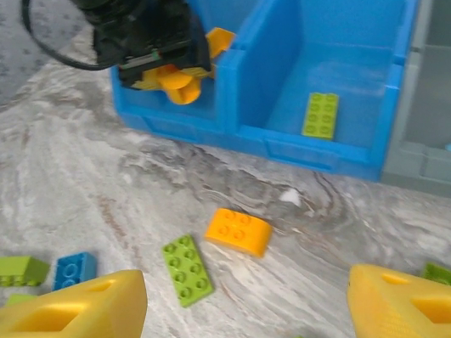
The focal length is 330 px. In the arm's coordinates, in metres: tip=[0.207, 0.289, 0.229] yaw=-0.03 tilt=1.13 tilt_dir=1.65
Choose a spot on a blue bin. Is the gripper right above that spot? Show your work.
Blue bin: pixel (258, 142)
Where the gripper would land: below the image
Offset right in the image: about -0.021 m
Offset up in the image: about 0.186 m
Image right, in the arm's axes = (cos(yaw), sin(yaw)) = (cos(-0.03), sin(-0.03)) = (1.000, -0.030)
Image up, in the arm's axes = (-sin(yaw), cos(yaw)) = (0.030, 1.000)
Move = offset right * image right + offset up * image up = -0.021 * (1.000, -0.030) + 0.186 * (0.030, 1.000) = (-0.015, 0.187) m
Target = tip + move = (0.207, 0.289) + (-0.015, 0.187) = (0.192, 0.476) m
Length of the move = sqrt((-0.015)^2 + 0.187^2) = 0.188 m
Lined up (within 0.02 m)? 0.188 >= 0.02, so no
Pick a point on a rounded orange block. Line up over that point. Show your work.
Rounded orange block: pixel (238, 231)
Where the gripper would land: below the image
Offset right in the image: about -0.049 m
Offset up in the image: about 0.110 m
Image right, in the arm's axes = (cos(yaw), sin(yaw)) = (cos(-0.03), sin(-0.03)) = (1.000, -0.030)
Image up, in the arm's axes = (-sin(yaw), cos(yaw)) = (0.030, 1.000)
Move = offset right * image right + offset up * image up = -0.049 * (1.000, -0.030) + 0.110 * (0.030, 1.000) = (-0.046, 0.111) m
Target = tip + move = (0.207, 0.289) + (-0.046, 0.111) = (0.161, 0.400) m
Length of the move = sqrt((-0.046)^2 + 0.111^2) = 0.120 m
Lined up to begin with (within 0.02 m)? 0.120 >= 0.02, so no
